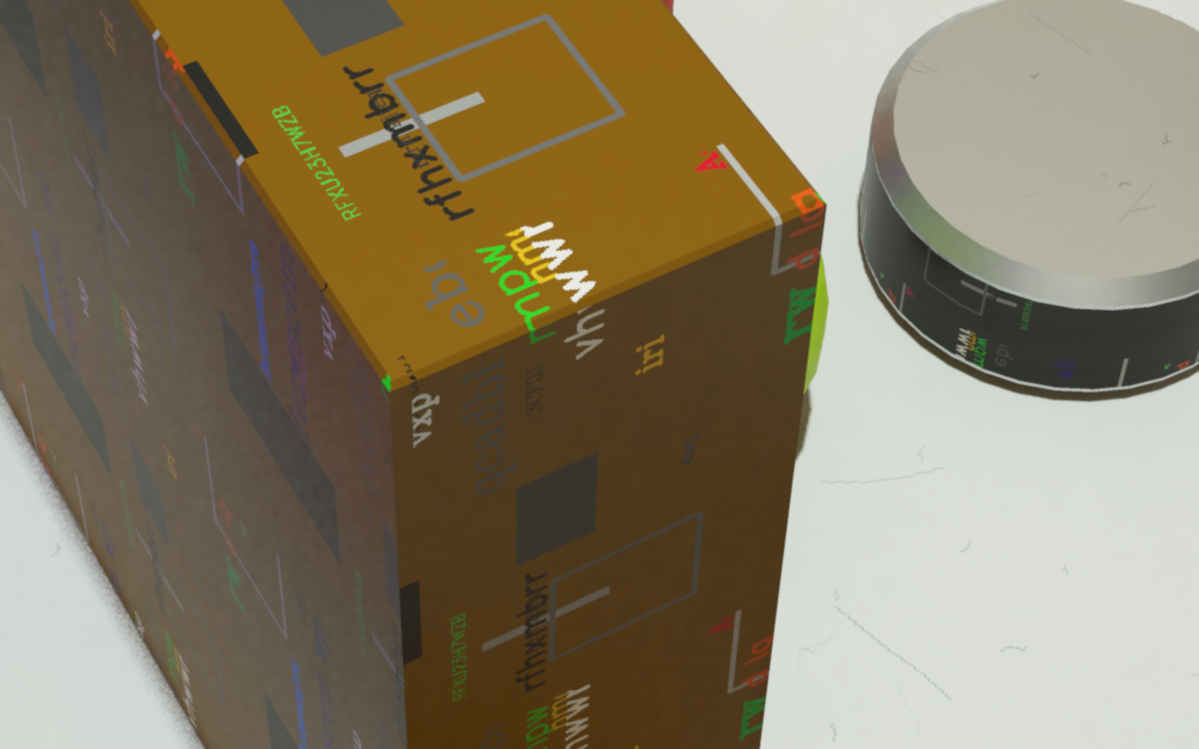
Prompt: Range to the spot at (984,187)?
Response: Maybe 0.614m.

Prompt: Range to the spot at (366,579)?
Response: Maybe 0.409m.

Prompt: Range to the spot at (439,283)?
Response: Maybe 0.373m.

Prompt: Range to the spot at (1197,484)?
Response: Maybe 0.614m.

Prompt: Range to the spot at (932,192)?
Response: Maybe 0.613m.

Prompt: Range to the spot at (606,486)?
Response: Maybe 0.404m.

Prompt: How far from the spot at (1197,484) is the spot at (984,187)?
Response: Roughly 0.072m in a straight line.

